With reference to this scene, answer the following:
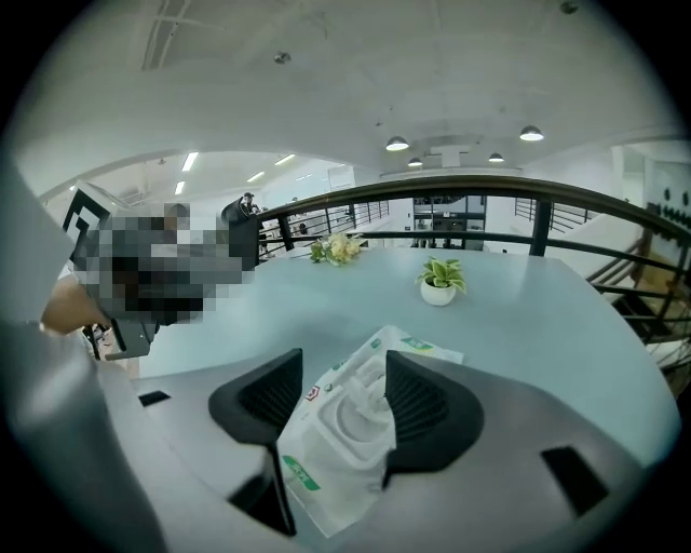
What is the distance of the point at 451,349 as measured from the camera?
18.3cm

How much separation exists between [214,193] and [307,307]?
6.478 m

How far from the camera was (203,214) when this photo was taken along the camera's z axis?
433.0 cm

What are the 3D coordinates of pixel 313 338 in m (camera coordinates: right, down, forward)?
(-0.054, 0.105, 0.248)

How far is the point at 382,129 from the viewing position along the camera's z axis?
3621mm

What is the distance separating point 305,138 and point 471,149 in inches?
201.48

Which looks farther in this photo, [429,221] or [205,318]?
[429,221]

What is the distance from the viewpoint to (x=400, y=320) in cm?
25.7

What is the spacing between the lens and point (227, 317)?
0.337m

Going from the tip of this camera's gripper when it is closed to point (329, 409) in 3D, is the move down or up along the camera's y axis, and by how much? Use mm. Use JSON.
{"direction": "down", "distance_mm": 60}

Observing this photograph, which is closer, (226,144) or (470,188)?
(470,188)

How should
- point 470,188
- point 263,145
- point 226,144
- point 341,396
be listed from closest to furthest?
point 341,396, point 470,188, point 226,144, point 263,145

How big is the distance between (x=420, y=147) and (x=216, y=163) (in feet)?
21.676

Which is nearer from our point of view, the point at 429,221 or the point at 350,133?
the point at 350,133

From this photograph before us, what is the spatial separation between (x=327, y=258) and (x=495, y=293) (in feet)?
1.570

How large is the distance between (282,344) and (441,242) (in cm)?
701.2

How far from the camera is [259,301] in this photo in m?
0.383

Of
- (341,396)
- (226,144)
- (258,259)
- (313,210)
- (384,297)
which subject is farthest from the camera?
(226,144)

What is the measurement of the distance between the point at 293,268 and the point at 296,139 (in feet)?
10.829

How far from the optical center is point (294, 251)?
811mm

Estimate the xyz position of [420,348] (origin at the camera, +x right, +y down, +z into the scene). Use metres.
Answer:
(0.082, 0.084, 0.164)

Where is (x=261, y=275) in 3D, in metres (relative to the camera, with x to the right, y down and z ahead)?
(-0.314, 0.011, 0.558)

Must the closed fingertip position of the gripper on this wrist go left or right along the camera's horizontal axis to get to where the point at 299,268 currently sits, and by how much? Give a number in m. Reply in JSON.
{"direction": "left", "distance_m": 0.162}

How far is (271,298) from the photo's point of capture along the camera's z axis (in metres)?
0.391

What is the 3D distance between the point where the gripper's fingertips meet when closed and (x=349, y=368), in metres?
0.058

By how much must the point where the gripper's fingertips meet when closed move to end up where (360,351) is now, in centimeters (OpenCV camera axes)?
(2.1, 3.2, 6.0)

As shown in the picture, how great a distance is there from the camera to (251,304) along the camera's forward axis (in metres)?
0.380
